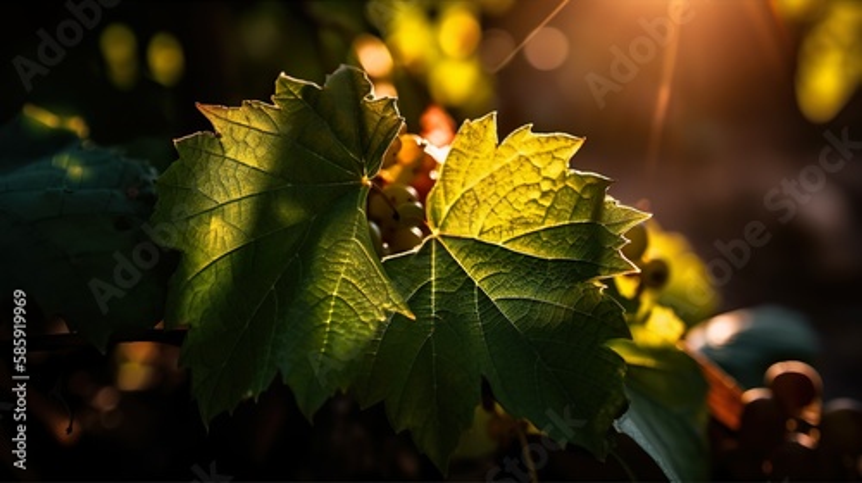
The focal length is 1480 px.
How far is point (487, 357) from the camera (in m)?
0.507
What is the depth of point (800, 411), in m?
0.729
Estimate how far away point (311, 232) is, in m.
0.519
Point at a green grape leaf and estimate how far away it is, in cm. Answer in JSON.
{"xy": [505, 297], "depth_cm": 51.7}
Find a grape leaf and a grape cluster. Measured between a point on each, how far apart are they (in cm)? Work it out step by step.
Grape leaf: pixel (278, 242), depth ≈ 51.4 cm
Grape cluster: pixel (402, 195), depth ≈ 56.4 cm
Offset in the image plane ≈ 4.6 cm
Depth offset = 56.4 − 51.4 = 5.0 cm
Total distance = √(offset in the image plane² + depth offset²) = √(4.6² + 5.0²) = 6.8 cm
